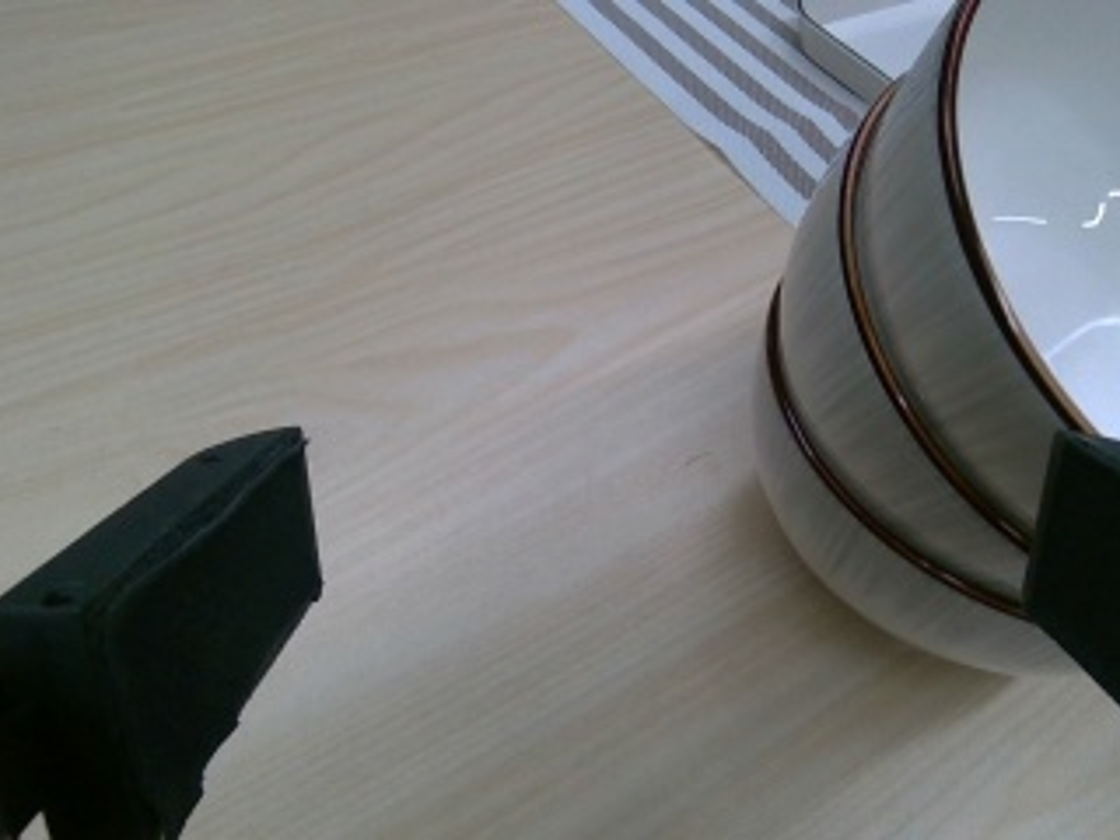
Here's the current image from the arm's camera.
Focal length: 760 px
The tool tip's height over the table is 88 mm.
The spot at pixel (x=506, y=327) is 0 mm above the table.
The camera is 184 mm above the table.
